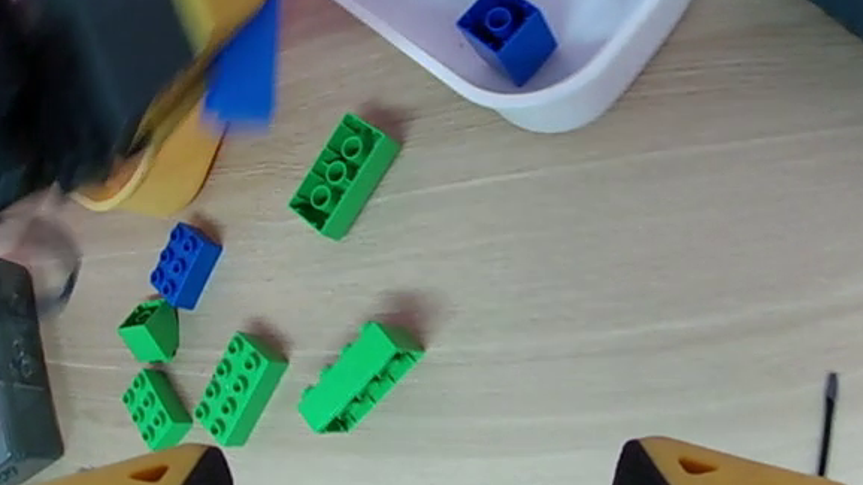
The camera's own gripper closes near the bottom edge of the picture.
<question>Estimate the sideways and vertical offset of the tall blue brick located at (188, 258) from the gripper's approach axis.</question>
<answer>Left: 14.5 cm / down: 14.1 cm.</answer>
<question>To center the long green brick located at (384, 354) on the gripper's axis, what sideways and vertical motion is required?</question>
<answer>Left: 1.6 cm / down: 12.4 cm.</answer>
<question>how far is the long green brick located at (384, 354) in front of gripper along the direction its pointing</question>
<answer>About 15.8 cm.</answer>
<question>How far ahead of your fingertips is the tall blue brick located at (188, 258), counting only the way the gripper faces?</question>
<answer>About 25.5 cm.</answer>
